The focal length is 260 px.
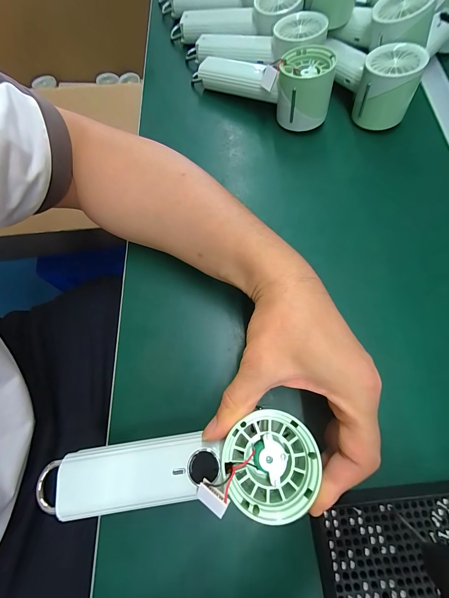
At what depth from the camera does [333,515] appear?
19.2 cm

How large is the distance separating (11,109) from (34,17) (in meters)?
0.986

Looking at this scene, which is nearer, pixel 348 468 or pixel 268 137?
pixel 348 468

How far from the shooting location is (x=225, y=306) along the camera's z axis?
10.34 inches

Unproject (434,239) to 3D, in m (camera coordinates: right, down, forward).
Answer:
(0.229, -0.065, 0.284)

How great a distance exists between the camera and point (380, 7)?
1.008 feet

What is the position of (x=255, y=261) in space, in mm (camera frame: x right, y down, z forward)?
(22, -27, 189)

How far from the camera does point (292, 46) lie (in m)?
0.306

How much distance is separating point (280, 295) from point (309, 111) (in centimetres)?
26.8

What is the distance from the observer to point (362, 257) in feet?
0.932

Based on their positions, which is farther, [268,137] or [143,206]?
[268,137]

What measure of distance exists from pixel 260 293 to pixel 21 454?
0.313m

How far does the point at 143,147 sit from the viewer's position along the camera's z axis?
9.29 inches

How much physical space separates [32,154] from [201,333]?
20.5cm

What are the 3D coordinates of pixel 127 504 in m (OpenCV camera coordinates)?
(-0.065, 0.137, 0.174)

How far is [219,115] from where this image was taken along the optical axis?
357 mm

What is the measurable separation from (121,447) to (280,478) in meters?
0.114

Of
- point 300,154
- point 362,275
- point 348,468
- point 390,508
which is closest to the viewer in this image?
point 348,468

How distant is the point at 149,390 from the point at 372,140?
0.398 meters

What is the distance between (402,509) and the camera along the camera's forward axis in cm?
19.2

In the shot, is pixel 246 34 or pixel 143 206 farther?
pixel 246 34

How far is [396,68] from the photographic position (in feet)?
0.937

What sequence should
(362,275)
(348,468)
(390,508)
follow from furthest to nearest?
(362,275), (390,508), (348,468)
